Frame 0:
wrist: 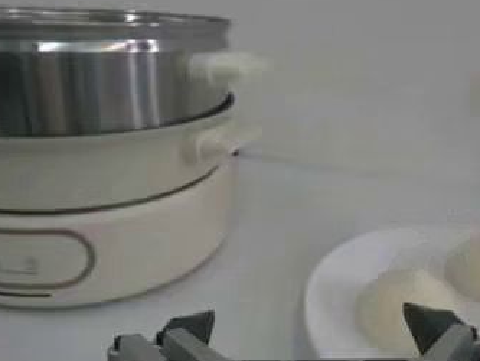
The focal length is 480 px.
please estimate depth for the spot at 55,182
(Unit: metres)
0.352

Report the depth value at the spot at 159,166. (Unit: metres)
0.382

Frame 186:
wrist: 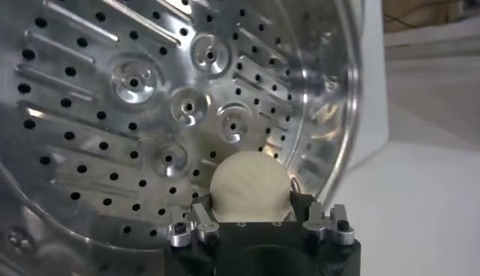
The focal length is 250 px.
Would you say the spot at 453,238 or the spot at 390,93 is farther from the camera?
spot at 390,93

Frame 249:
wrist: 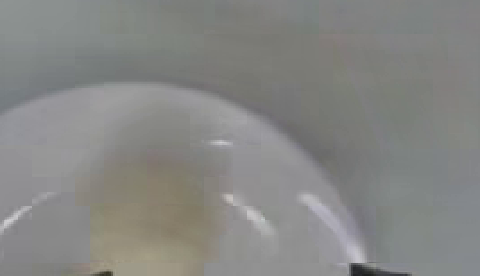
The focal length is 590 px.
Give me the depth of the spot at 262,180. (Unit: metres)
0.372

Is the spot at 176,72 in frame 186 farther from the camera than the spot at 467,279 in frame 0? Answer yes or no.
no

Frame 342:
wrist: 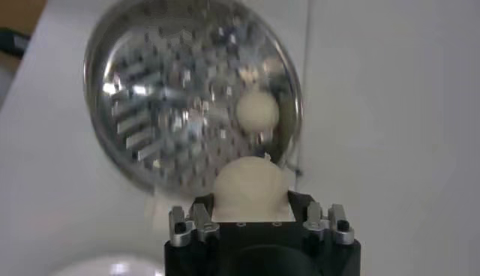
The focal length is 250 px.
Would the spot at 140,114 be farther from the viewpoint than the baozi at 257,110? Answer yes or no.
no

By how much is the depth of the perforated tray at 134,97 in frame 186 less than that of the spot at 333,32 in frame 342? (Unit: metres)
0.454

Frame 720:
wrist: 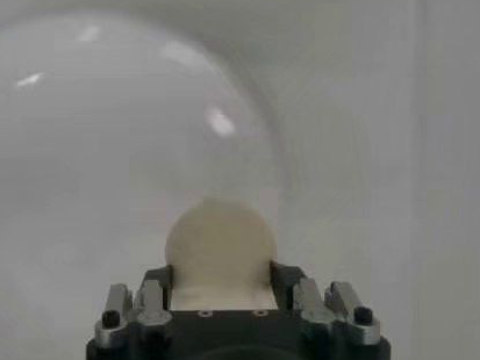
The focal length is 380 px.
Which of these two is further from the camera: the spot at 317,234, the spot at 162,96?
spot at 317,234

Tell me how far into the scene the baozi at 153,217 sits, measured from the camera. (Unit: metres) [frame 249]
0.360

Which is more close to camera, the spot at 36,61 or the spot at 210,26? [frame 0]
spot at 36,61

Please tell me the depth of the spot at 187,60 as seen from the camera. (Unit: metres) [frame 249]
0.381

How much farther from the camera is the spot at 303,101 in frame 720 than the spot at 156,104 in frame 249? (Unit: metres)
0.060

